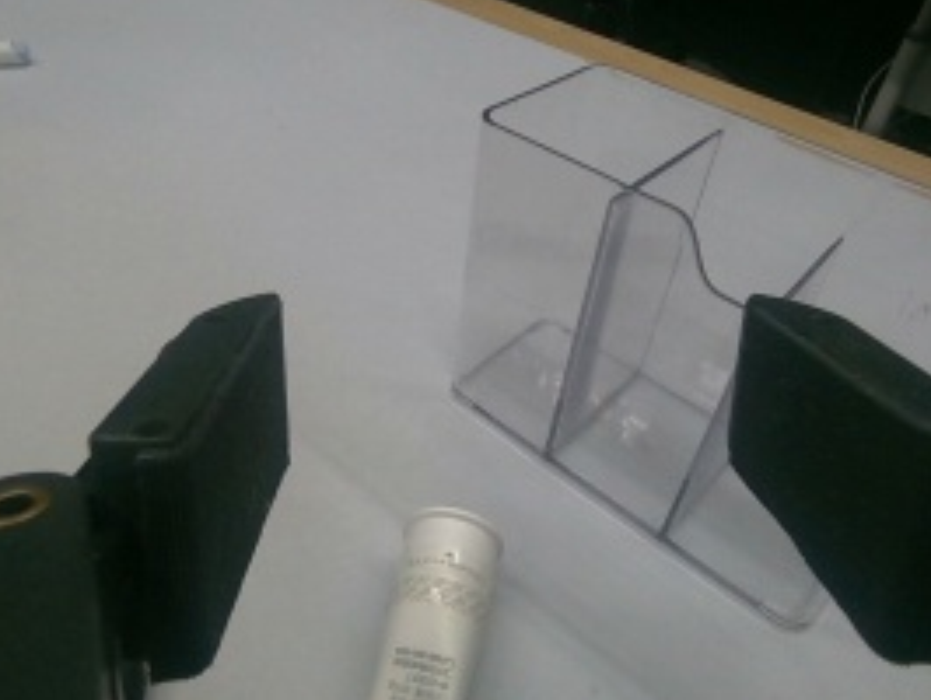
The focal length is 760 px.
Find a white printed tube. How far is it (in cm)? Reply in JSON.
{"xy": [449, 561], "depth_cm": 18.1}
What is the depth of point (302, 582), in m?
0.199
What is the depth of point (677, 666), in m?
0.189
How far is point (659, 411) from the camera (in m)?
0.198
